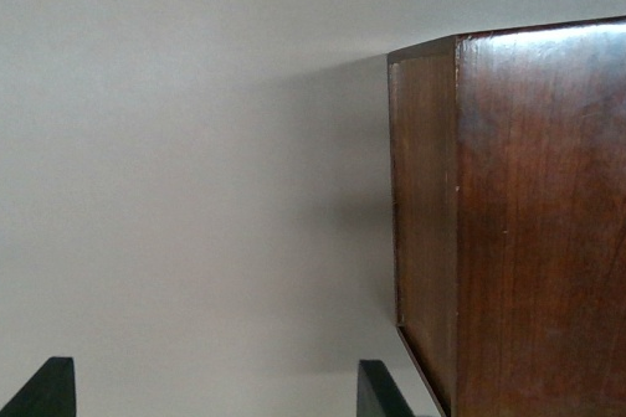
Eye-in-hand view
Q: Going 12 centimetres along the direction the fingers point: short of the wooden box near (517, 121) still? Return a boolean.
A: True
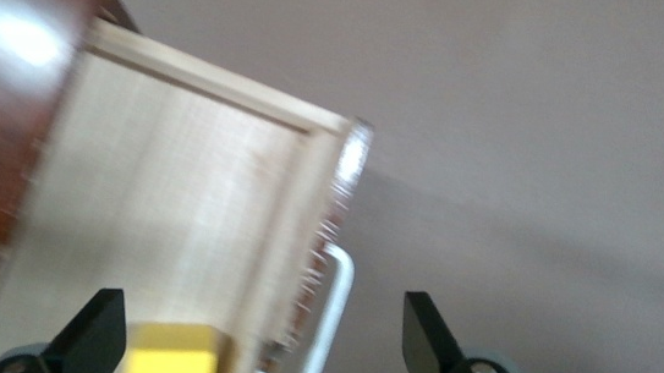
Q: Going 20 centimetres along the direction the fingers point: short of the yellow block still? Return a boolean.
A: False
